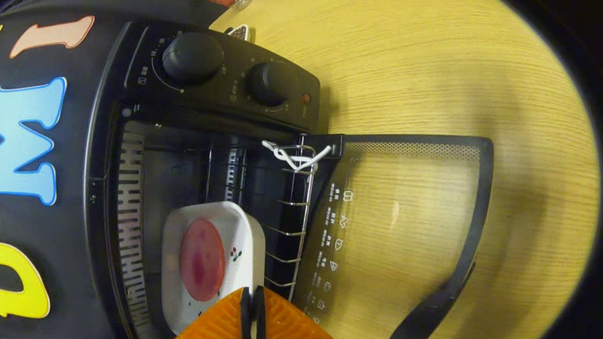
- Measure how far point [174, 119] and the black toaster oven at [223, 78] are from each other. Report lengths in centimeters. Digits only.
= 4
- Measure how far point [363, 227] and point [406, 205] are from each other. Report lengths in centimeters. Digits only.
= 4
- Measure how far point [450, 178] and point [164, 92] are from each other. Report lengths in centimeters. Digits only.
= 20
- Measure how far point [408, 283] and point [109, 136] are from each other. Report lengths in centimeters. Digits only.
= 23
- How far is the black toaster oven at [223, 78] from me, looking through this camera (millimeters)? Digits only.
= 134
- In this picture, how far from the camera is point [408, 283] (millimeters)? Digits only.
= 144
